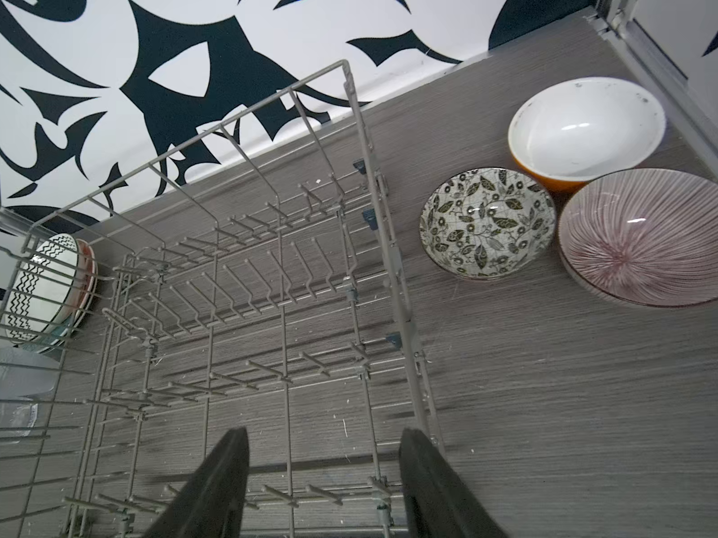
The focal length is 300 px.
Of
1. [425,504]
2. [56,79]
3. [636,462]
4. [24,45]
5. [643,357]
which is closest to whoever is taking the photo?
[425,504]

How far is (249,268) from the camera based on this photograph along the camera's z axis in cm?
45.1

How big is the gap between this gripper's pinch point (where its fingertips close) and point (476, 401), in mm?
242

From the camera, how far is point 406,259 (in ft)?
1.228

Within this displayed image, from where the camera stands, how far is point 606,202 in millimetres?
292

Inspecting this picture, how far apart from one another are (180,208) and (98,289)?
0.219 meters

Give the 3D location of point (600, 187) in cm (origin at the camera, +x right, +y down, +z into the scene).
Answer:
(20.5, -6.5, 28.3)

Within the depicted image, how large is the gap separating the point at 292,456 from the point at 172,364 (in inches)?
9.50

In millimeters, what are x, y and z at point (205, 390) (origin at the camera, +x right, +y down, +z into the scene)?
(-205, 151, 380)

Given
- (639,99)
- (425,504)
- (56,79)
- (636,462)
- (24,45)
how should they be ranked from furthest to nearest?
1. (56,79)
2. (24,45)
3. (639,99)
4. (636,462)
5. (425,504)

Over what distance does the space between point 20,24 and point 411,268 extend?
602mm

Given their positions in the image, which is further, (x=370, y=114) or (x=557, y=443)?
(x=370, y=114)

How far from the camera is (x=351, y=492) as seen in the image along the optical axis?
0.961 feet

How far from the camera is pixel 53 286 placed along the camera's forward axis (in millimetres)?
560

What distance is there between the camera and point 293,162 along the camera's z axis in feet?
1.667

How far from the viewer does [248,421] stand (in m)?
0.356

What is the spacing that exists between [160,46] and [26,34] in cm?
17.4

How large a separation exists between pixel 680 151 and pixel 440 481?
1.419 ft

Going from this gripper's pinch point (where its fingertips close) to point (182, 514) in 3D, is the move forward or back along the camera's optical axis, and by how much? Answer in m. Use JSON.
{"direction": "back", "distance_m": 0.038}

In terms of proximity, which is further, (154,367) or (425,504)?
(154,367)

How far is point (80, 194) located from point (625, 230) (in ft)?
2.988

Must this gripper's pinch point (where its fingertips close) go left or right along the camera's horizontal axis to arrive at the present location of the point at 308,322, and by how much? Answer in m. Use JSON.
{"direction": "left", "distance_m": 0.057}

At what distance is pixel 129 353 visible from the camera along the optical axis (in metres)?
0.472

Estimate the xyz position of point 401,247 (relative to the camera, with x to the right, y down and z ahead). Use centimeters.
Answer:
(5.0, -2.5, 38.2)

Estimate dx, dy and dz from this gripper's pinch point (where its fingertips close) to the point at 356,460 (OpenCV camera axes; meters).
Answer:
(0.004, 0.129, 0.210)

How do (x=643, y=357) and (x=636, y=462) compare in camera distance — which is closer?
(x=636, y=462)

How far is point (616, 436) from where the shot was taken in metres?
0.260
